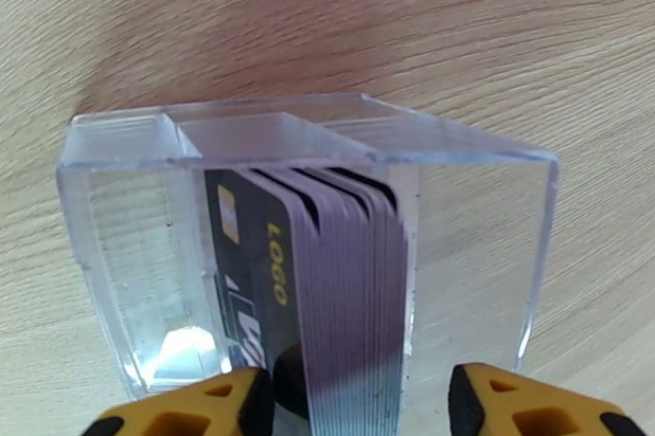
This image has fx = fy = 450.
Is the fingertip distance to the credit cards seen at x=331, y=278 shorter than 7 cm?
Yes
